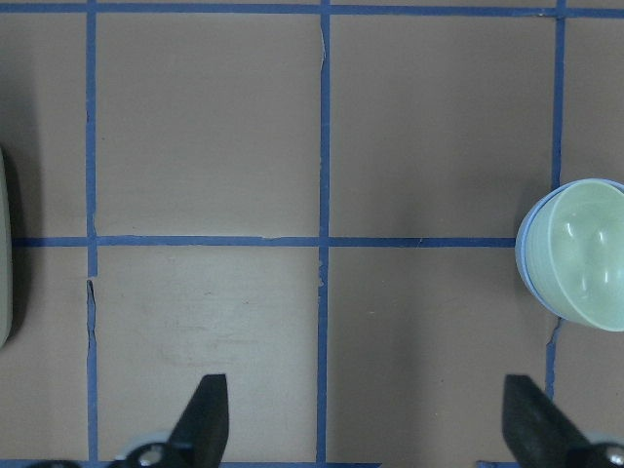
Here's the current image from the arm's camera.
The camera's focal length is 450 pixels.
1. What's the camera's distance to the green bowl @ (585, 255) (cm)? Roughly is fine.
46 cm
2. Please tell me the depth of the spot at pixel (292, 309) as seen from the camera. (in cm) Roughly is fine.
48 cm
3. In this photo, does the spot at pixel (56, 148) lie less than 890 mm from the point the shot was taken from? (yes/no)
Yes
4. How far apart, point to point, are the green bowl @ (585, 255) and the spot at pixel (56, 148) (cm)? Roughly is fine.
56 cm
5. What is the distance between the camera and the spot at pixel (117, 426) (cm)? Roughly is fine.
48 cm
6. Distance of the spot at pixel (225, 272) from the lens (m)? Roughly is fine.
0.47 m
